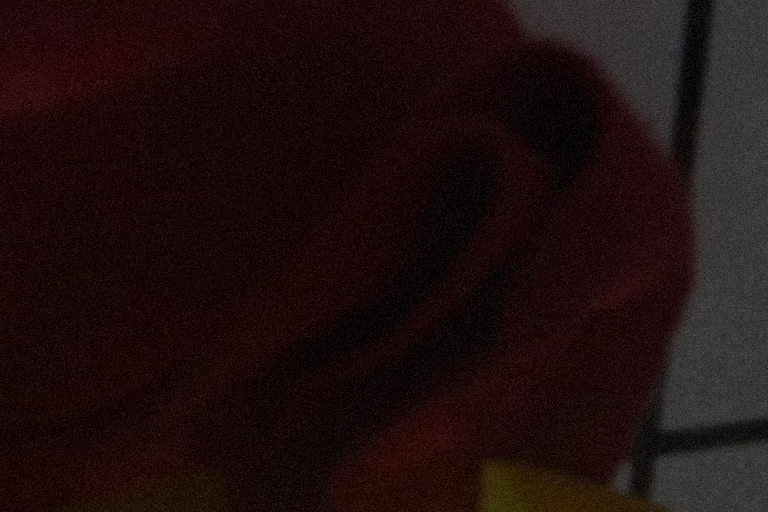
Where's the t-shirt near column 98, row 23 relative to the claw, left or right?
Left.

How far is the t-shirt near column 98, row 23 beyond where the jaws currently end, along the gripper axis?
About 1.0 centimeters.

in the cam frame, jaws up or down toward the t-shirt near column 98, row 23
Up.

